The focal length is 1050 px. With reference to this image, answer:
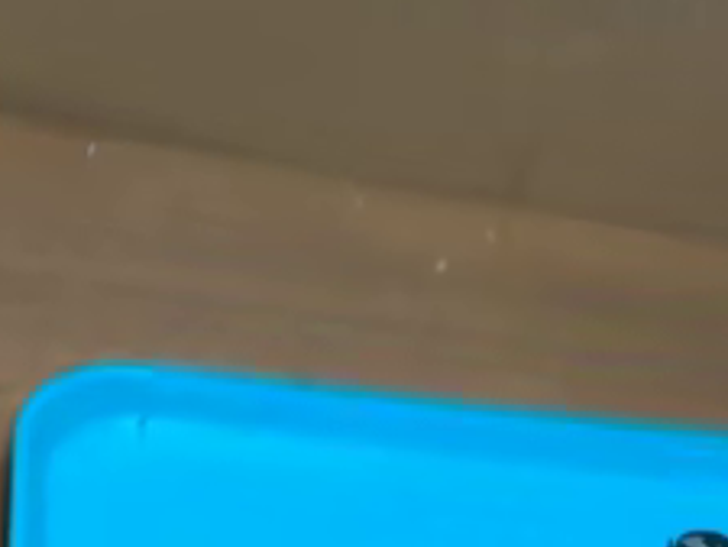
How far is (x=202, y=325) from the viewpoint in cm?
46.5

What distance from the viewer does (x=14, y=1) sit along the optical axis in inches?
21.71

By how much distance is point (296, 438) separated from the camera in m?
0.415

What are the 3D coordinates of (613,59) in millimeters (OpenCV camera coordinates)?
(145, -129, 663)

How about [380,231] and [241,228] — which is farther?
[380,231]

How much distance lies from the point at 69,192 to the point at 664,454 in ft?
0.997

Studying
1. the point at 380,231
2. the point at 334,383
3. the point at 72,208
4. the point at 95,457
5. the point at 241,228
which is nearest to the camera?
the point at 95,457

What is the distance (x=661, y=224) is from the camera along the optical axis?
2.431 feet

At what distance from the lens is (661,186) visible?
2.375 ft

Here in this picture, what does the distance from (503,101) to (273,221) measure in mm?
174

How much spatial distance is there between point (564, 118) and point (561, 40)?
5.2 cm

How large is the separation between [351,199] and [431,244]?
0.056 metres

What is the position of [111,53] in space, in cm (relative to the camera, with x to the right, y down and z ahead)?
(-14.4, -12.6, 58.0)

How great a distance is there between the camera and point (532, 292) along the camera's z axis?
1.962 feet

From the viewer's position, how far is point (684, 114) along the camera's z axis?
2.290 ft

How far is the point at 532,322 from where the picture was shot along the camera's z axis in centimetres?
56.8

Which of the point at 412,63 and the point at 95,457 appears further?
the point at 412,63

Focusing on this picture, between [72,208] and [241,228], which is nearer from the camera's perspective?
[72,208]

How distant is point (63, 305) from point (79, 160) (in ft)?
0.484

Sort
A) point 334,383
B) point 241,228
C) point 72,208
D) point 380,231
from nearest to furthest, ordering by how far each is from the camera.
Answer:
point 334,383 → point 72,208 → point 241,228 → point 380,231

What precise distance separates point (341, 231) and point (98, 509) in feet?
0.902

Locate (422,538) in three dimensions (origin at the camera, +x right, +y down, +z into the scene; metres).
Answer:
(0.018, 0.093, 0.391)

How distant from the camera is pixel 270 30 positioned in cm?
59.7
